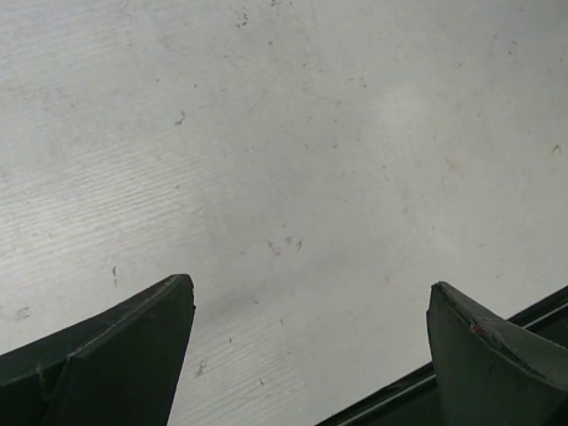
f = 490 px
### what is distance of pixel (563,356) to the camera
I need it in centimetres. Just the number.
8.4

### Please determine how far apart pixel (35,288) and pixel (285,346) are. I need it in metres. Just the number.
0.151

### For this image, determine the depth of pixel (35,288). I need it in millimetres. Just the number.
283

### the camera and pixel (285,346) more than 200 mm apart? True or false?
true

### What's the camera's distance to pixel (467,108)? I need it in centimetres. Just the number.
36.2

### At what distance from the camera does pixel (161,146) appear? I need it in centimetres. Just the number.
30.7

